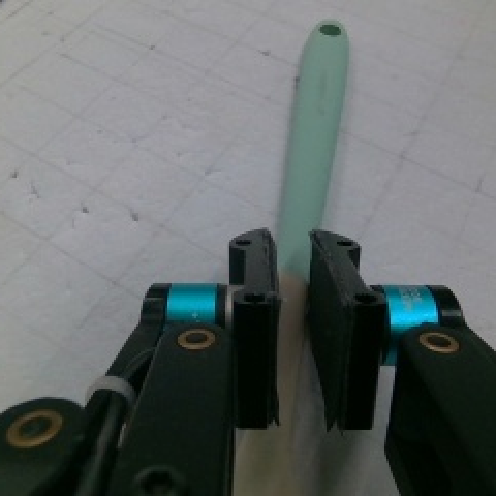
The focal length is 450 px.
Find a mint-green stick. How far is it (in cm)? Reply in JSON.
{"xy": [323, 58], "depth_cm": 15.5}
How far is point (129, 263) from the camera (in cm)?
11.8
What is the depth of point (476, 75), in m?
0.158
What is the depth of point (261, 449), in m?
0.084
